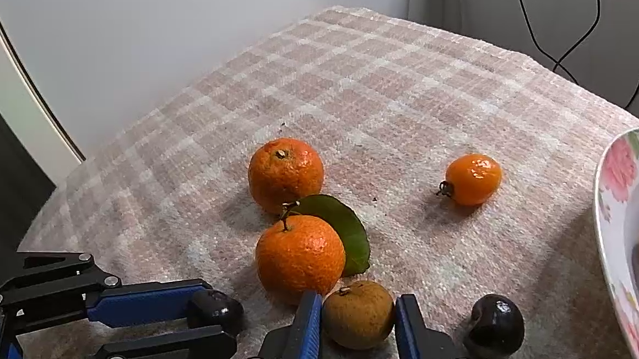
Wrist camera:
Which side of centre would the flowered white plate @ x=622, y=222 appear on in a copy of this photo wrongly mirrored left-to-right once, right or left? left
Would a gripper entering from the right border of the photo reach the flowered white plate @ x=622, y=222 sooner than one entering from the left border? yes
